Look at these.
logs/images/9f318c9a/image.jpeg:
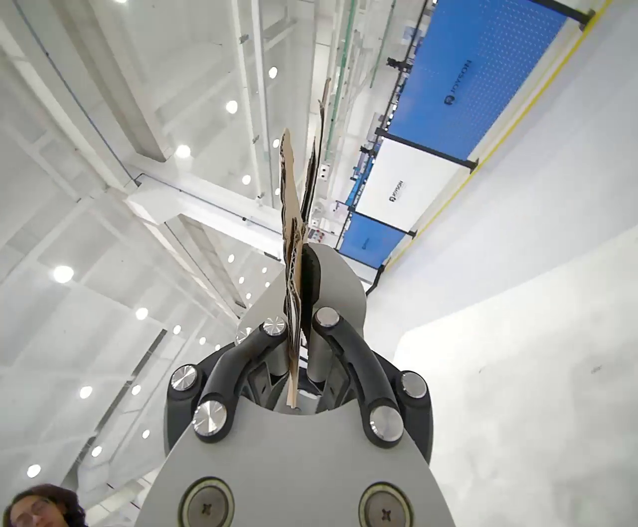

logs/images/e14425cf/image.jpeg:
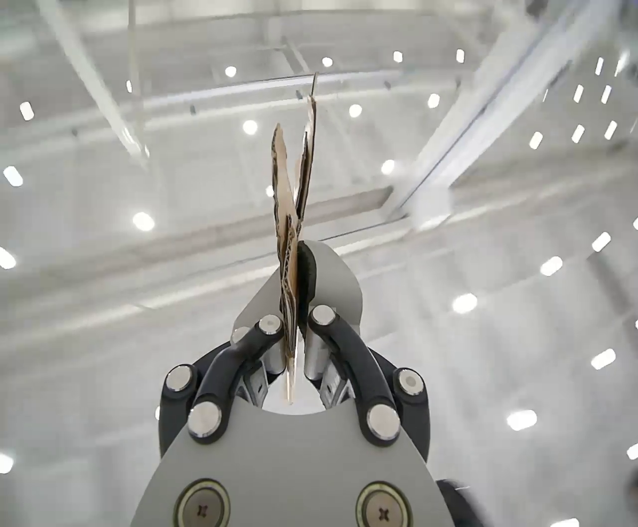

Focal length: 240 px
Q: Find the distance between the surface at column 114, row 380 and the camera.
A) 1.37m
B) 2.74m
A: B
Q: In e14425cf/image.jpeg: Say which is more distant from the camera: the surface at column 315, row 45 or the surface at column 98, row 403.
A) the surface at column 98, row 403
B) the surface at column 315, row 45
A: B
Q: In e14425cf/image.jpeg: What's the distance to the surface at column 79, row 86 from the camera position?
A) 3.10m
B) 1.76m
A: A
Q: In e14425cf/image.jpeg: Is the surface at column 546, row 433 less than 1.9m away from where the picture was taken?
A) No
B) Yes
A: A
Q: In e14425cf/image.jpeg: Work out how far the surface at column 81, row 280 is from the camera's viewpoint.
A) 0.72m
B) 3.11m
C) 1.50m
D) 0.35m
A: B
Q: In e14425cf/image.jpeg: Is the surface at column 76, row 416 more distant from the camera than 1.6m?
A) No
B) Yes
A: B
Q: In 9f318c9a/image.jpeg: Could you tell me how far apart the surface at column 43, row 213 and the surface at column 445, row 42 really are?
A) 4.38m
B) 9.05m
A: A
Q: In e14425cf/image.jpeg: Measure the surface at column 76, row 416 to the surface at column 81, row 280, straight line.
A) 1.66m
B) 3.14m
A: A
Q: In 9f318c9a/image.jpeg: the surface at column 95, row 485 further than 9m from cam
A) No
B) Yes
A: A
